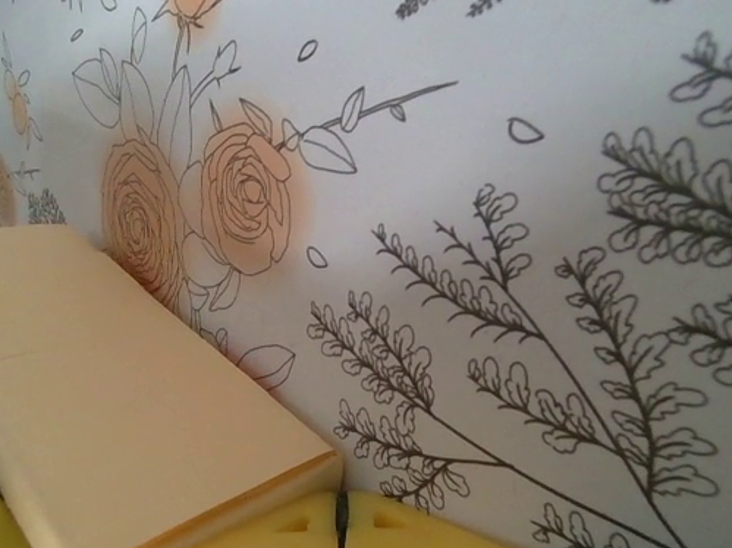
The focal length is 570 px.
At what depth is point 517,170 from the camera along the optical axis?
64 millimetres

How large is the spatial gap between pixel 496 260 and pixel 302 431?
0.148ft

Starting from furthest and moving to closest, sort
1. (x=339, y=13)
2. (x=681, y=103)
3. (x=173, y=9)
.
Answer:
(x=173, y=9), (x=339, y=13), (x=681, y=103)

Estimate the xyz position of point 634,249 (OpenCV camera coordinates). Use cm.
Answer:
(2.6, -0.2, 5.7)

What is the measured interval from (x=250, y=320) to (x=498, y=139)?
5.8cm

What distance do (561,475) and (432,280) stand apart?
2.8 cm

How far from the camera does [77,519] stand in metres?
0.067

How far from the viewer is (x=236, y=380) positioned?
10.0 centimetres

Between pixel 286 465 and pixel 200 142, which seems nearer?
pixel 286 465

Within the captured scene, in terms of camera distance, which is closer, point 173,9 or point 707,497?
point 707,497

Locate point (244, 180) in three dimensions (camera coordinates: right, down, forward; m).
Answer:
(-0.021, -0.016, 0.098)

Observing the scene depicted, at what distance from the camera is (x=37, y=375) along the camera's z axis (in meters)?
0.087

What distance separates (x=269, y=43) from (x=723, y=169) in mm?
64

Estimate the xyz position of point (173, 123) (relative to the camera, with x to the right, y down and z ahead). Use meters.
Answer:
(-0.037, -0.029, 0.110)

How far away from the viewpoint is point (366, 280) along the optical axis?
8.2cm

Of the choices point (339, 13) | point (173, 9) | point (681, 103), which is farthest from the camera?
point (173, 9)

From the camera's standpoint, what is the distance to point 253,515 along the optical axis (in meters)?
0.079

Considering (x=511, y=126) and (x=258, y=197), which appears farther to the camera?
(x=258, y=197)

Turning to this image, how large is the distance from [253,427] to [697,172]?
2.71 inches

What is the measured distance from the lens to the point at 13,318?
98 mm

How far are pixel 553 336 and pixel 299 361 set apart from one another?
0.045m

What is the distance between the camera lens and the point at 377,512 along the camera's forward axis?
0.265ft

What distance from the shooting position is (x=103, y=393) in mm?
87
